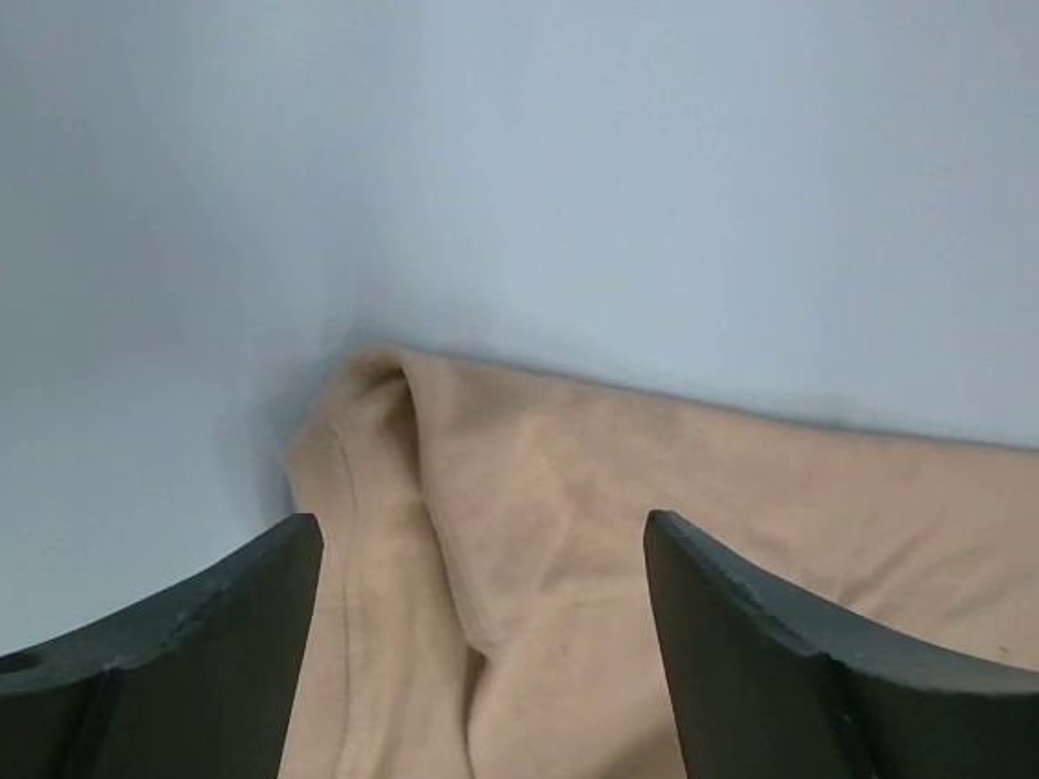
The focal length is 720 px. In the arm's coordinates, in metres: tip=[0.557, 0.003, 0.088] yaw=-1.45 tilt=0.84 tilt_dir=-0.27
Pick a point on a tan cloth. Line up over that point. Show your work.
Tan cloth: pixel (484, 732)
Going straight down, the gripper lands at: (393, 477)
Offset right in the picture ≈ 0.029 m
Offset up in the picture ≈ -0.086 m
Picture right, in the arm's axes = (cos(yaw), sin(yaw)) = (cos(-1.45), sin(-1.45)) = (0.121, -0.993)
Picture up, in the arm's axes = (-sin(yaw), cos(yaw)) = (0.993, 0.121)
Move = offset right × picture right + offset up × picture up = 0.029 × (0.121, -0.993) + (-0.086) × (0.993, 0.121) = (-0.082, -0.039) m
Goal = tip + move = (0.557, 0.003) + (-0.082, -0.039) = (0.475, -0.036) m
Distance to move = √((-0.082)² + (-0.039)²) = 0.091 m
Lined up to begin with (within 0.02 m)? 0.091 ≥ 0.02, so no
